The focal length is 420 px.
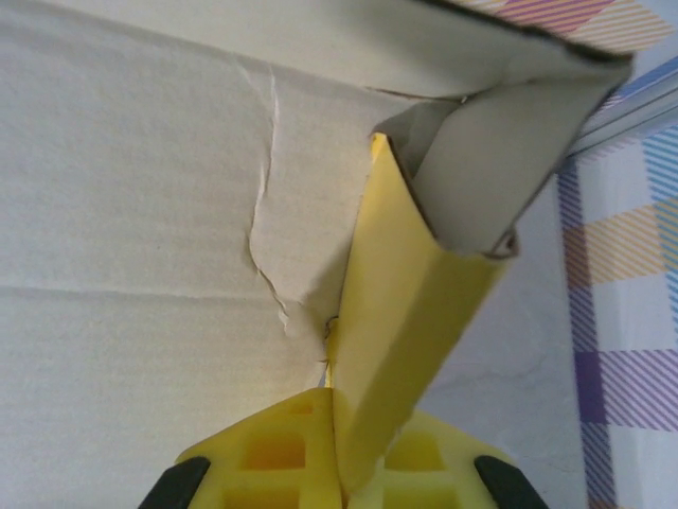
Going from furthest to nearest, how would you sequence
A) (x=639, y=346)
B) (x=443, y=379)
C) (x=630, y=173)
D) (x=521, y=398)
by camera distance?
1. (x=630, y=173)
2. (x=639, y=346)
3. (x=521, y=398)
4. (x=443, y=379)

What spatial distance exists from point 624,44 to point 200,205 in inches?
19.61

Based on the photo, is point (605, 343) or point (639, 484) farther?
point (605, 343)

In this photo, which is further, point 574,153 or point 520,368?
point 574,153

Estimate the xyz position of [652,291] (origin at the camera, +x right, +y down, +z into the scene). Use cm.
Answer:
(37.7, 4.2, 48.9)

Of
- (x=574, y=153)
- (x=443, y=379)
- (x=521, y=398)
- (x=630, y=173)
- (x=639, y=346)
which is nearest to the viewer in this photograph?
(x=443, y=379)

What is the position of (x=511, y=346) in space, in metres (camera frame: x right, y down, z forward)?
(0.191, 0.097, 0.447)

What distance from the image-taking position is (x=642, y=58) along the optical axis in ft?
1.521

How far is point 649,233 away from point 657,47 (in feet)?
0.687

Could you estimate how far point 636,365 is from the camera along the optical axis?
488 mm

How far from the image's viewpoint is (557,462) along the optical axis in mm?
437

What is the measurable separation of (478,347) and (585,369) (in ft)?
0.715

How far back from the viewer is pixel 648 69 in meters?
0.479

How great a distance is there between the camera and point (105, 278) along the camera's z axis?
0.189m

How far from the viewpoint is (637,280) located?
19.90 inches

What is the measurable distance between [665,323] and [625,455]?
6.29 inches

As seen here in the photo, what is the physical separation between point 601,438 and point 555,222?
0.893 ft

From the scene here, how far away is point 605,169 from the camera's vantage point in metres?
0.565

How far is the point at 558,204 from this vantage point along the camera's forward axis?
0.566m

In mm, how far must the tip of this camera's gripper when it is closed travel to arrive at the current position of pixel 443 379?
332

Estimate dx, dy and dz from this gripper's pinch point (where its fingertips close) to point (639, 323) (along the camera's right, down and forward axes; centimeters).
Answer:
(36.5, 4.6, 40.2)

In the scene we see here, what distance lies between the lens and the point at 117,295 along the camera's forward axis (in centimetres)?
18.9

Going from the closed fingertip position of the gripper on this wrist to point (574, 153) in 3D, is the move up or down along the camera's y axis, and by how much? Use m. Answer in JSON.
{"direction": "up", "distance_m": 0.182}

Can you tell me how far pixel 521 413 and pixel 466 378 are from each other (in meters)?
0.081

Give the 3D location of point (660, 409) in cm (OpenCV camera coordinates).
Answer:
(36.3, 17.1, 45.9)

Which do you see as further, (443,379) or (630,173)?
(630,173)
